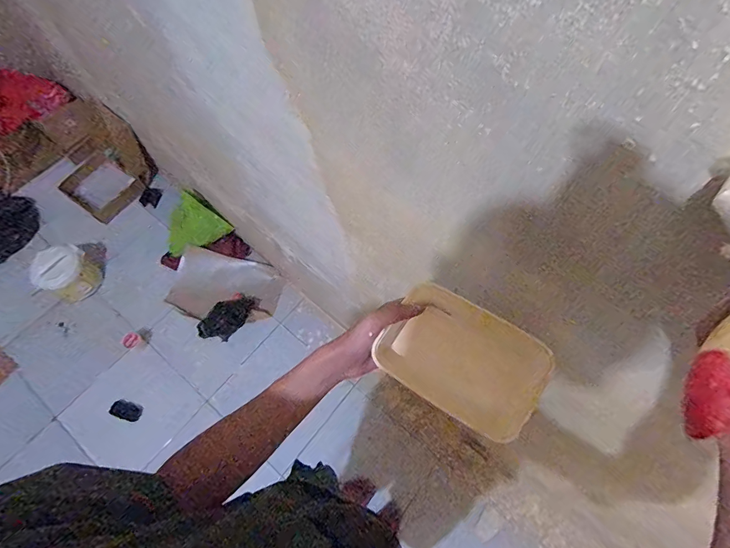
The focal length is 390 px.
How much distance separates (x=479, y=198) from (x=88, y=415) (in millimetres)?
1780

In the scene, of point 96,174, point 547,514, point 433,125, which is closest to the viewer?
point 433,125

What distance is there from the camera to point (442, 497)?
52.40 inches

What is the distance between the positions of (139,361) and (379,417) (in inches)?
40.68

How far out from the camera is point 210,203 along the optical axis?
5.320 ft

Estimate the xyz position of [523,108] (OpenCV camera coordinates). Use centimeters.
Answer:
(14.0, -14.6, 34.5)

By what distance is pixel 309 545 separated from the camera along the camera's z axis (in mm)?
437

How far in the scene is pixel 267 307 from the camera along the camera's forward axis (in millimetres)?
1682

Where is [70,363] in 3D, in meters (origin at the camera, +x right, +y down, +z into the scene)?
(-1.221, 0.368, 1.611)

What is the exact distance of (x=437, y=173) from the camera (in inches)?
19.09

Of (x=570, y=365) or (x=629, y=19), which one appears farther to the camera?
(x=570, y=365)

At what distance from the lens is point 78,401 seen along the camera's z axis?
155.7 centimetres

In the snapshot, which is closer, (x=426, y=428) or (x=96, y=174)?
(x=426, y=428)

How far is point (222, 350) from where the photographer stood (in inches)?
63.99

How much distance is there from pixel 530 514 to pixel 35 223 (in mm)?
2450

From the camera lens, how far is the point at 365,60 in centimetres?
43.9

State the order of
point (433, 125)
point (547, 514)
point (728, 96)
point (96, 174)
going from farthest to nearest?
point (96, 174) > point (547, 514) > point (433, 125) > point (728, 96)

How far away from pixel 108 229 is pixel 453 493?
1934 mm

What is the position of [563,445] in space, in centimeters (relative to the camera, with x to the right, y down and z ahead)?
(66.3, 57.2, 129.9)

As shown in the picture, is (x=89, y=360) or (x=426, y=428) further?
(x=89, y=360)

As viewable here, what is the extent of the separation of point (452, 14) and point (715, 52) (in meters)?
0.188

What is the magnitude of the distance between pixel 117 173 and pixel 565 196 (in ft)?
6.617

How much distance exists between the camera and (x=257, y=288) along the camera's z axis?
66.55 inches
